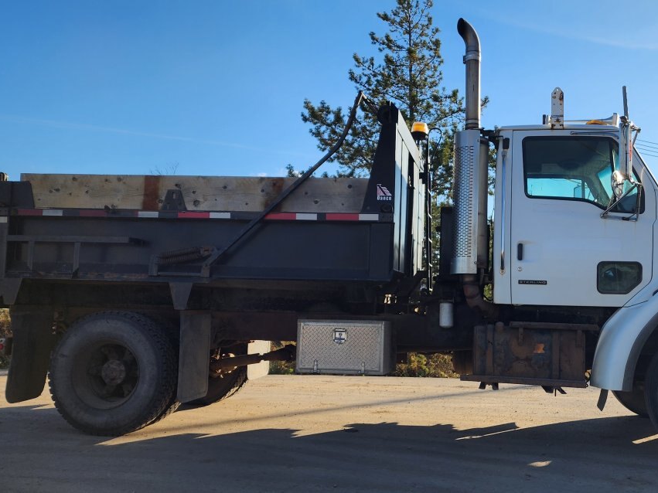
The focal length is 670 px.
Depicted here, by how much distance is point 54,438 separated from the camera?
6388 mm

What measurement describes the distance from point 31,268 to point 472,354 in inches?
163

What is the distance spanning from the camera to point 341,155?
514 inches

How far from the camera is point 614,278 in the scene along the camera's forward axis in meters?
5.40

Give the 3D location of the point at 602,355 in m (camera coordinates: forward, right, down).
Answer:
(5.33, 2.26, 0.91)

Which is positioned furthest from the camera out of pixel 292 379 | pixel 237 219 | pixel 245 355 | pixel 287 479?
pixel 292 379

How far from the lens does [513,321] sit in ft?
18.8

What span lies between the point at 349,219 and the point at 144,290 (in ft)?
7.62

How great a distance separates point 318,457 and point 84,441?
2214 millimetres

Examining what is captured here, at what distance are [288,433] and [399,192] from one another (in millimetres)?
2537

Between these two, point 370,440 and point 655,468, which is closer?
point 655,468

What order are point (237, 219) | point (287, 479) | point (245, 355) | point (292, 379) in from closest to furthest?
point (287, 479) → point (237, 219) → point (245, 355) → point (292, 379)

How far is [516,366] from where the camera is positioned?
5.58 metres

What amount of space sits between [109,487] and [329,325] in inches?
86.1

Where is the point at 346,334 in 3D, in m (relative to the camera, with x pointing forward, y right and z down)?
(5.99, 0.16, 0.78)

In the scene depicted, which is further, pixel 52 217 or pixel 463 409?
pixel 463 409

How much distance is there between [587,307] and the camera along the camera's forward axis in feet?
18.3

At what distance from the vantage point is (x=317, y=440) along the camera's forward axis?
6137 millimetres

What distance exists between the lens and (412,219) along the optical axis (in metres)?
6.47

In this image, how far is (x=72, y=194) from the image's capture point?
6424 mm

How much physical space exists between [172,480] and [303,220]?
2.31m

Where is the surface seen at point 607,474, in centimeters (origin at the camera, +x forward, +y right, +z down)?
(483, 209, 172)
